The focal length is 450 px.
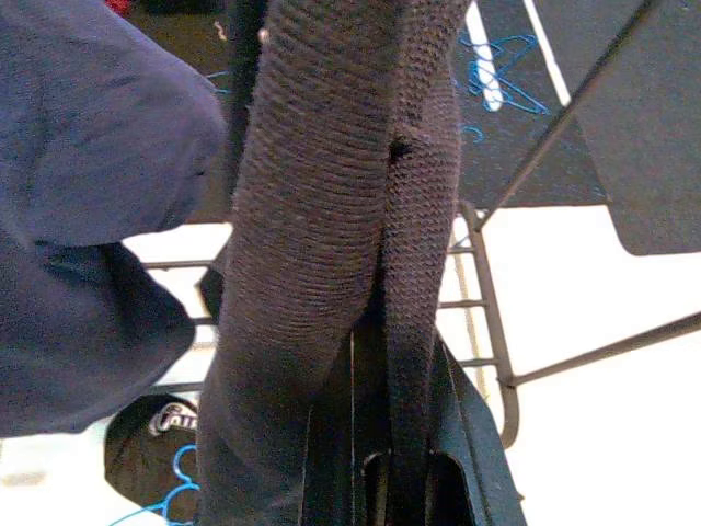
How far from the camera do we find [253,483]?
116 millimetres

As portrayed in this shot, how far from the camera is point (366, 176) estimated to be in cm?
6.4

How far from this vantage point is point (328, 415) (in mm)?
69

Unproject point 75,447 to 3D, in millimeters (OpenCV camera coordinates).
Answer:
(-462, 318, 738)

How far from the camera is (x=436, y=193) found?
6.7 centimetres

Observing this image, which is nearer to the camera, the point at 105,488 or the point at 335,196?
the point at 335,196

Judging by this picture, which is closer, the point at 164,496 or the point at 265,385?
the point at 265,385

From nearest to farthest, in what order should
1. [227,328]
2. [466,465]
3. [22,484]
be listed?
1. [466,465]
2. [227,328]
3. [22,484]

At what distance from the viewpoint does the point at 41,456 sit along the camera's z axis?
727mm

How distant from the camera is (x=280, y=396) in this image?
8.9 cm

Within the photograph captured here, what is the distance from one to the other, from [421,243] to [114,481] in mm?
842

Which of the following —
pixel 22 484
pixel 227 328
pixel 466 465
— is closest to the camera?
pixel 466 465

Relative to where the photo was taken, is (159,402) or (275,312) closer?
(275,312)

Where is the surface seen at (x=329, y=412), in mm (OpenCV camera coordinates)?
(-3, 24, 69)

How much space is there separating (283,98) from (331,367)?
46 millimetres

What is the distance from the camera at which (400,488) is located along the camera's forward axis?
0.065 metres

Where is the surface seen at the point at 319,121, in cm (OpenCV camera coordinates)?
(-0.4, -1.9, 6.0)

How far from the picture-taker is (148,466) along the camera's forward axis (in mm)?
723

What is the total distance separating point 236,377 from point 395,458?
4.0 cm

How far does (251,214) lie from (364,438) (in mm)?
37

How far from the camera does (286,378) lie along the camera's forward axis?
0.085m

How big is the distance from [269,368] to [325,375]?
1.1 cm

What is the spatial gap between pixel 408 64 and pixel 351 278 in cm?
3.3
